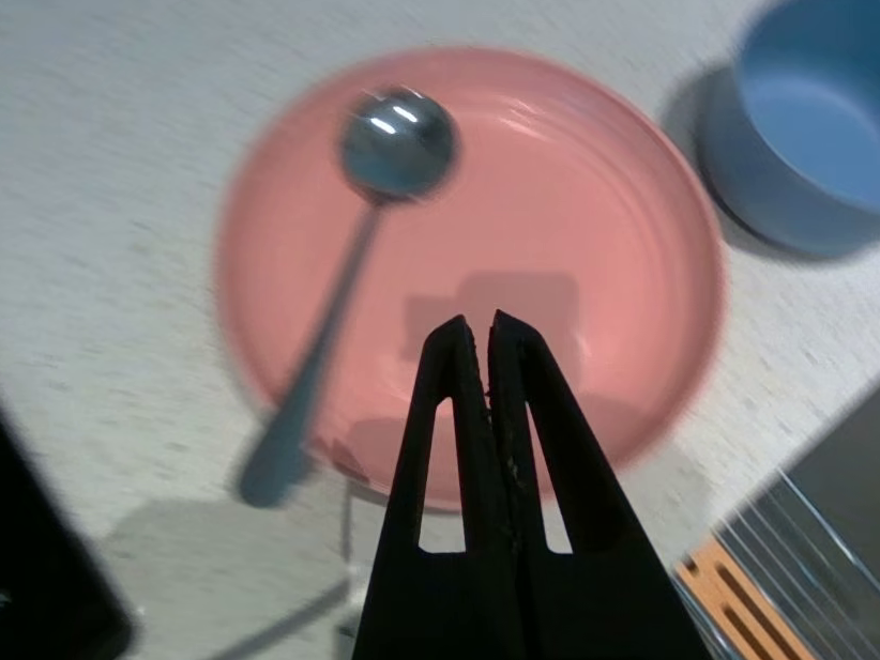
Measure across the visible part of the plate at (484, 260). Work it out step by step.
True size: about 19.9 cm
Opposite edges: (215, 288), (720, 237)
Size in pixels = sqrt((720 - 215)^2 + (288 - 237)^2) = 508 px
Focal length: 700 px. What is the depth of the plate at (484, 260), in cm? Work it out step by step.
Distance = focal length * true size / size in pixels = 700 * 19.9 / 508 = 27.4 cm
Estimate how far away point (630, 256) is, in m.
0.288
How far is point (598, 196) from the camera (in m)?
0.299
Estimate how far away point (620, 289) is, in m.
0.285
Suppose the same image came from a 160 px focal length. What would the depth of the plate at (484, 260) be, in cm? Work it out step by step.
Distance = focal length * true size / size in pixels = 160 * 19.9 / 508 = 6.3 cm
